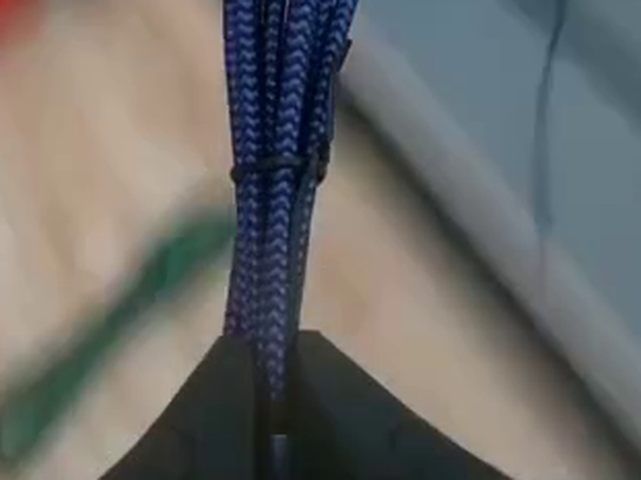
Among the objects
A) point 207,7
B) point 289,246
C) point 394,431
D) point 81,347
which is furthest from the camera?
point 207,7

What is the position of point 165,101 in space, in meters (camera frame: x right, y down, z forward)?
(-0.090, -0.080, 0.380)

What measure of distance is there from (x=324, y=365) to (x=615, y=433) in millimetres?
261

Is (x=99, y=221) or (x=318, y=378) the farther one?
(x=99, y=221)

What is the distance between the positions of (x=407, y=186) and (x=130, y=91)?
16.7cm

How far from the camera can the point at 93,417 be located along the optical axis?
0.963 feet

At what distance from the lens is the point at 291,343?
97 millimetres

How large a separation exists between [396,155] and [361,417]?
0.978 ft

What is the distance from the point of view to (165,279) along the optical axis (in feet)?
1.067

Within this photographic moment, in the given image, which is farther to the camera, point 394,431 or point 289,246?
point 289,246

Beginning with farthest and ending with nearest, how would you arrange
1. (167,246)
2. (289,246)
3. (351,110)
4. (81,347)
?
(351,110)
(167,246)
(81,347)
(289,246)

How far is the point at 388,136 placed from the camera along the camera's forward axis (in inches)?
14.56

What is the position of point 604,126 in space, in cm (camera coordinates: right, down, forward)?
(47.8, -19.5, 125.6)

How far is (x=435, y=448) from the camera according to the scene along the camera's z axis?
7.2cm

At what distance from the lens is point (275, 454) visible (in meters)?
0.088

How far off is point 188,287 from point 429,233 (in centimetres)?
12.6

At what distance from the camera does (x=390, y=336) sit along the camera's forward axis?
33.2 centimetres

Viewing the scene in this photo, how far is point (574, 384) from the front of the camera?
321 mm

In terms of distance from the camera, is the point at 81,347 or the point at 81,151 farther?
the point at 81,151

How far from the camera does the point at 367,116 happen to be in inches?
14.76

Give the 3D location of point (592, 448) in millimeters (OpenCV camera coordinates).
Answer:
(117, 91, 317)
